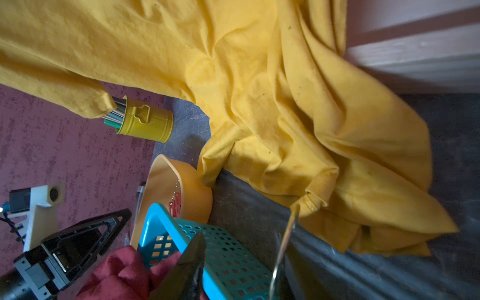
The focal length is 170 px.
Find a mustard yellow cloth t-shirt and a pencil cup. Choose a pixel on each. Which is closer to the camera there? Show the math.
Mustard yellow cloth t-shirt: at (315, 134), depth ≈ 14.6 cm
Pencil cup: at (147, 123), depth ≈ 42.3 cm
Depths: 14.6 < 42.3
Answer: mustard yellow cloth t-shirt
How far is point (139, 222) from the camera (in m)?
0.362
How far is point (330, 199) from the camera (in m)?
0.155
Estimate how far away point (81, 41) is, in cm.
21.0
